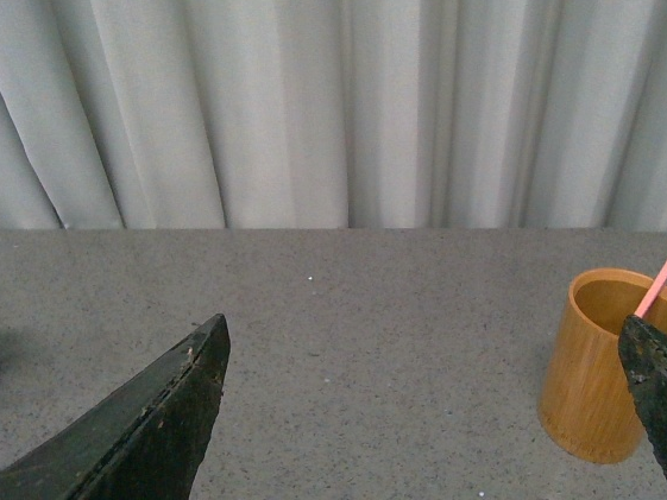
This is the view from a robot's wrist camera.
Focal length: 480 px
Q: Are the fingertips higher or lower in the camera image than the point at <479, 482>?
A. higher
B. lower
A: A
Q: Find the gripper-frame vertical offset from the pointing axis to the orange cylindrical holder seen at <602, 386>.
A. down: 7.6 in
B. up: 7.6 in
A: A
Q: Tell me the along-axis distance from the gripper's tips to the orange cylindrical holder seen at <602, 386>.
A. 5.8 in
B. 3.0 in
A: A
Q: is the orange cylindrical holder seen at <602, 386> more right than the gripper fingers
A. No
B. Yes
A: B
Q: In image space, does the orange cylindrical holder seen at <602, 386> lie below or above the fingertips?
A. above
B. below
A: B
